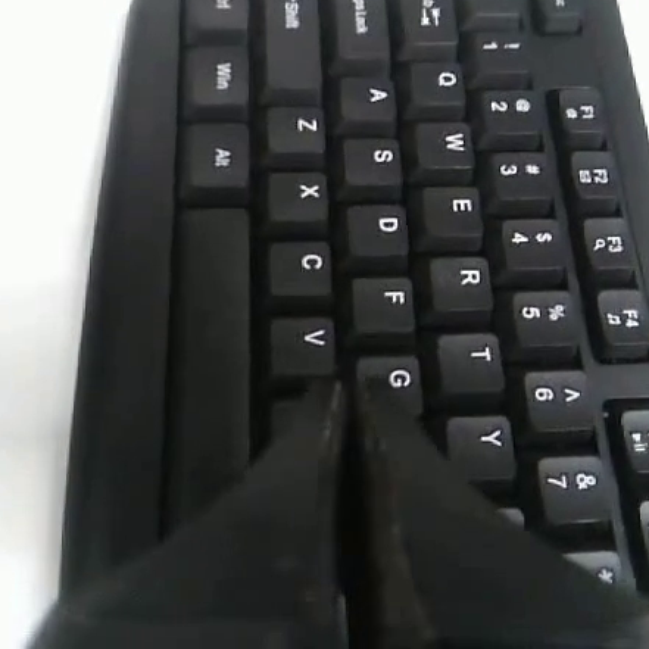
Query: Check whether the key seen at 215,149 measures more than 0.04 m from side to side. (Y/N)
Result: N
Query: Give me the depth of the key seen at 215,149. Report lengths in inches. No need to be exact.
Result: 7 in
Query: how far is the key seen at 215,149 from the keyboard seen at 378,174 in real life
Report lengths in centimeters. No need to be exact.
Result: 4 cm
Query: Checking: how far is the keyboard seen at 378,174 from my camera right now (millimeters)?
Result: 180 mm
